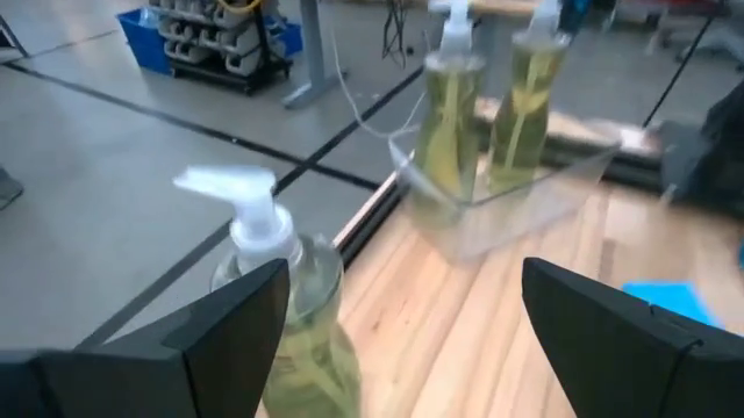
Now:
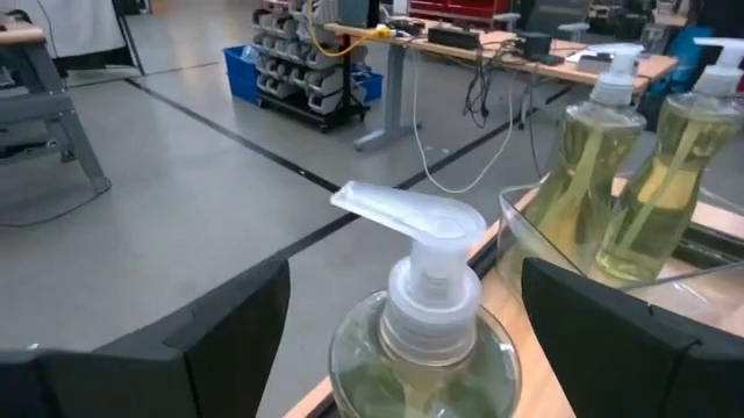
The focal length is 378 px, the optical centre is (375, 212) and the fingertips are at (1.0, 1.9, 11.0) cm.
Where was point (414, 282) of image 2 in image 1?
[246, 229]
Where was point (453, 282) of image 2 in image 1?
[271, 221]
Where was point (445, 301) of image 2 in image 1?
[269, 234]
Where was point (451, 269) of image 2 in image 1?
[266, 214]
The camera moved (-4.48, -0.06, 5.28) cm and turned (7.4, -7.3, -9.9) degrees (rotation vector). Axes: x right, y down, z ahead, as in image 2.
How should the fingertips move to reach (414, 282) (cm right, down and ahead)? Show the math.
Match in image 1: (246, 229)
Lens distortion: small
Without the rotation = (246, 229) rotated by (-7.4, 7.3, 9.9) degrees = (291, 259)
Disparity in x = 291 − 414 = -123 px
Pixels from centre = 291 − 375 = -84 px
Depth = (focal length × move right − pixels from centre × move ahead) ÷ disparity = (378 × (-4.48) − (-84) × 5.28) ÷ (-123) = (-1693.44 − (-443.52)) ÷ (-123) = -1249.92 ÷ (-123) = 10.2 cm
Right of the camera = (x − centre x) × depth ÷ focal length = (414 − 375) × 10.2 ÷ 378 = 1.1 cm
Down from the camera = (y − centre y) × depth ÷ focal length = (282 − 212) × 10.2 ÷ 378 = 1.9 cm
From the fingertips = (right, down, depth) − fingertips = (1.1, 1.9, 10.2) − (1.0, 1.9, 11.0) = (0.1, 0.0, -0.8) cm
If I closed now, would that point be between the fingertips? yes
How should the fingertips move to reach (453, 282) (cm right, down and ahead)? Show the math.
Match in image 1: (271, 221)
Lens distortion: small
Without the rotation = (271, 221) rotated by (-7.4, 7.3, 9.9) degrees = (316, 256)
Disparity in x = 316 − 453 = -137 px
Pixels from centre = 316 − 375 = -59 px
Depth = (focal length × move right − pixels from centre × move ahead) ÷ disparity = (378 × (-4.48) − (-59) × 5.28) ÷ (-137) = (-1693.44 − (-311.52)) ÷ (-137) = -1381.92 ÷ (-137) = 10.1 cm
Right of the camera = (x − centre x) × depth ÷ focal length = (453 − 375) × 10.1 ÷ 378 = 2.1 cm
Down from the camera = (y − centre y) × depth ÷ focal length = (282 − 212) × 10.1 ÷ 378 = 1.9 cm
From the fingertips = (right, down, depth) − fingertips = (2.1, 1.9, 10.1) − (1.0, 1.9, 11.0) = (1.1, 0.0, -0.9) cm
If I closed now, would that point be between the fingertips? yes
